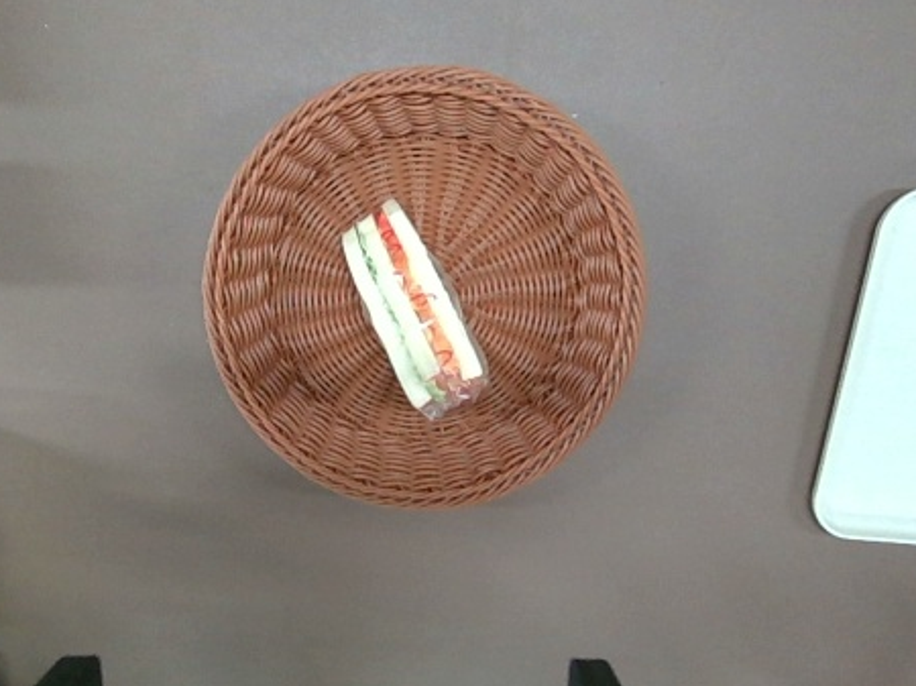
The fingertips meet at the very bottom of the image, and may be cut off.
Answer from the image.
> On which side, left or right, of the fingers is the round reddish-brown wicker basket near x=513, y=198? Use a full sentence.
The lateral correction needed for the round reddish-brown wicker basket near x=513, y=198 is to the right.
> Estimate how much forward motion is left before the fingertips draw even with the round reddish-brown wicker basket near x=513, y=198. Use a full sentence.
Looking down the gripper's axis, the fingertips are behind the round reddish-brown wicker basket near x=513, y=198 by 40.9 cm.
